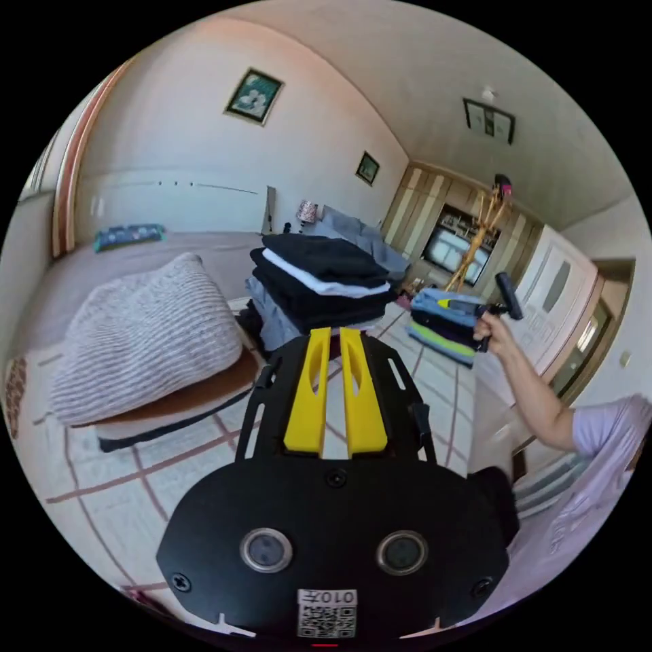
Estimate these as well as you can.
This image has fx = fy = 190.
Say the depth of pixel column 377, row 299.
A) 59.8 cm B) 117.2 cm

A)

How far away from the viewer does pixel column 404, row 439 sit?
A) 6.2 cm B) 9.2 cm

A)

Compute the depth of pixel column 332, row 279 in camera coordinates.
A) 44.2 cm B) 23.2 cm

A)

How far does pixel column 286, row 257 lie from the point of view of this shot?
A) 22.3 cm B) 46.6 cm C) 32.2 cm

B)

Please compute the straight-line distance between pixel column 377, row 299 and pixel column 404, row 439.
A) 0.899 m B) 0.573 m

B)

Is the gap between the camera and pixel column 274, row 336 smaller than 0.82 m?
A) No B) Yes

B)

